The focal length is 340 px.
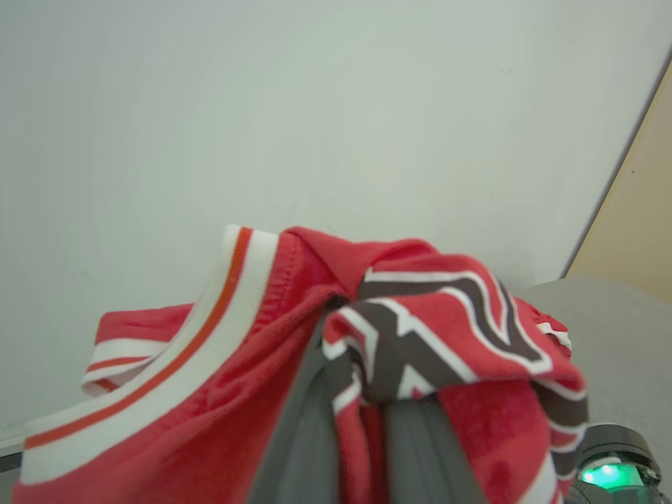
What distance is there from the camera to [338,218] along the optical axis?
28.82 inches

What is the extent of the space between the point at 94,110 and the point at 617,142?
160.7cm

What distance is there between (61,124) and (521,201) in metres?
1.165

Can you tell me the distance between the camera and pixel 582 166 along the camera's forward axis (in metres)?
1.233

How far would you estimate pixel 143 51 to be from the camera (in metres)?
0.451

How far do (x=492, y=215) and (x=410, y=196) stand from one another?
1.247ft

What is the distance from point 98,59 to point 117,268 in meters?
0.290

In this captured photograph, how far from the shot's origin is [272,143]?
0.592m

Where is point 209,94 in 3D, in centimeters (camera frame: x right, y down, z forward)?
(-18.4, -23.1, 51.3)

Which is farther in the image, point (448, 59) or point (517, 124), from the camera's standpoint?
point (517, 124)

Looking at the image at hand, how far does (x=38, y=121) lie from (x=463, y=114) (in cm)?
78.2

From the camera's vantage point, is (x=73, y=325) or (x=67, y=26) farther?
(x=73, y=325)

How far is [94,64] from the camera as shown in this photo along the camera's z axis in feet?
1.412

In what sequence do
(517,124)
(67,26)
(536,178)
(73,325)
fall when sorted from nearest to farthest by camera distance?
(67,26)
(73,325)
(517,124)
(536,178)

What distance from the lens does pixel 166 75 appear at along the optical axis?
47.6 cm

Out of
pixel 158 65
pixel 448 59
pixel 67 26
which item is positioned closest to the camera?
pixel 67 26

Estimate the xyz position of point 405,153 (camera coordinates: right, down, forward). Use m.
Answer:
(0.155, -0.218, 0.757)

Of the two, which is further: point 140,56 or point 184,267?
point 184,267

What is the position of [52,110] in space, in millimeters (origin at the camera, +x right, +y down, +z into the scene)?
(-349, -175, 426)

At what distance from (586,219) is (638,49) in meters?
0.705

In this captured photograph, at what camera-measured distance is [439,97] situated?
2.435ft

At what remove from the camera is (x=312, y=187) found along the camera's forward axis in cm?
66.9

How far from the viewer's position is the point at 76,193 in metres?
0.473
